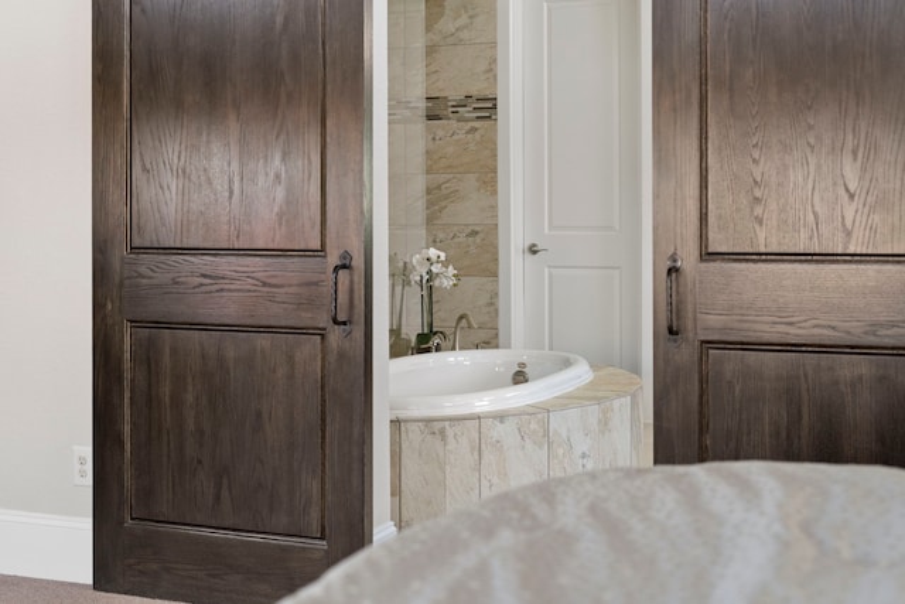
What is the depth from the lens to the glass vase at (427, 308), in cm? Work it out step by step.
Opposite edges: (427, 283), (427, 333)
Physical span across the line of sight ~ 25.4 cm
Apparent span = 333 - 283 = 50 px
Focal length ~ 1070 px
Depth = focal length * physical span / apparent span = 1070 * 25.4 / 50 = 543.6 cm
